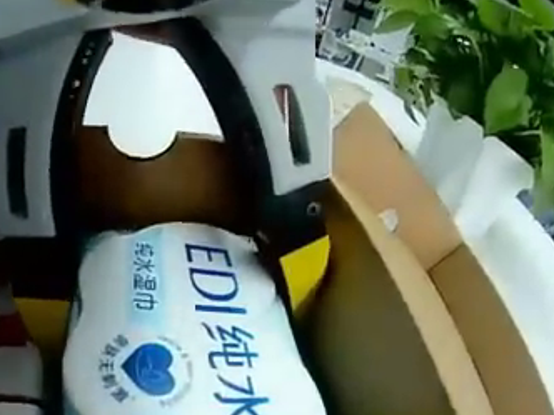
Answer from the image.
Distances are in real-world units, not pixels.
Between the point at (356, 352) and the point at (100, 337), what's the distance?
8.2 cm

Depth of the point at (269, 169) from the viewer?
10.6 cm

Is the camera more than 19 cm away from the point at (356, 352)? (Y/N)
N

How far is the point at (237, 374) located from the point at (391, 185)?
14.1 cm

